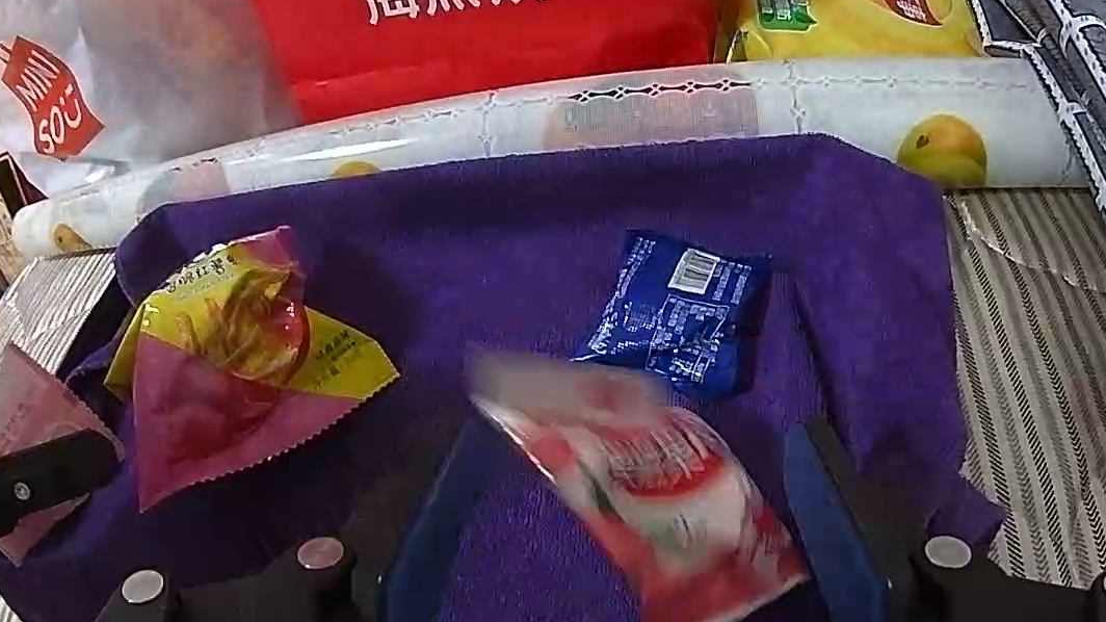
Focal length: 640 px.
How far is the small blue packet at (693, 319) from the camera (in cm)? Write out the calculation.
Physical size ≈ 4.8 cm
Endpoints: (608, 301), (753, 333)
Apparent size = √((753 − 608)² + (333 − 301)²) = 148 px
Distance = focal length × physical size ÷ apparent size = 640 × 4.8 ÷ 148 = 20.8 cm
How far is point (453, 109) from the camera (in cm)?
25.6
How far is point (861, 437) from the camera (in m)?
0.160
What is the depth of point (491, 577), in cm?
16.0
